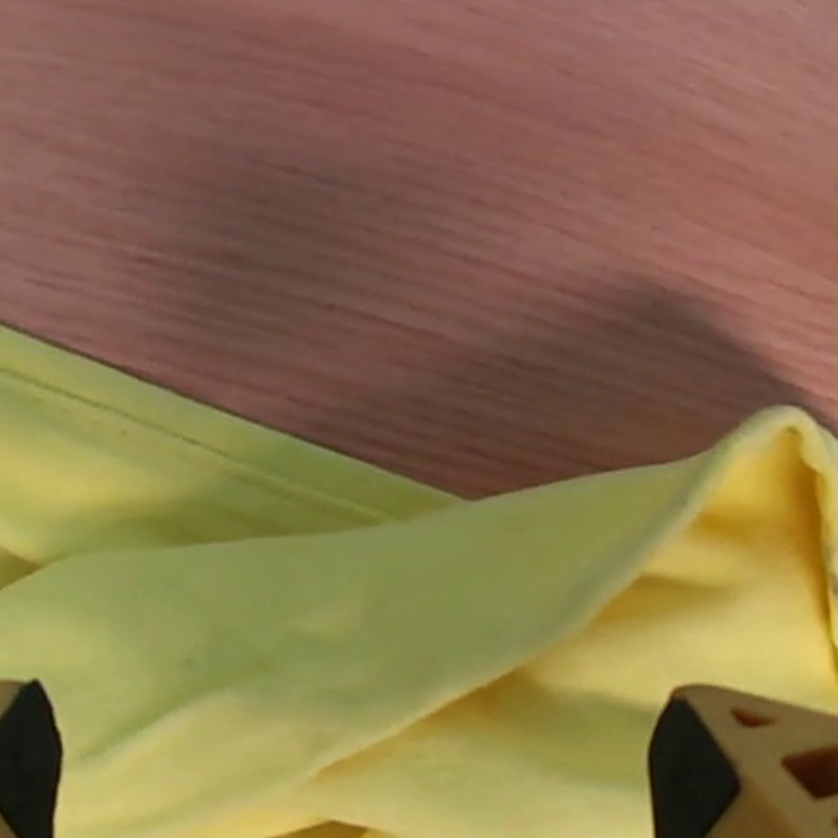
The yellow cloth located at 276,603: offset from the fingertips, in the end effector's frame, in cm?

left: 2.2, down: 4.3 and forward: 6.8

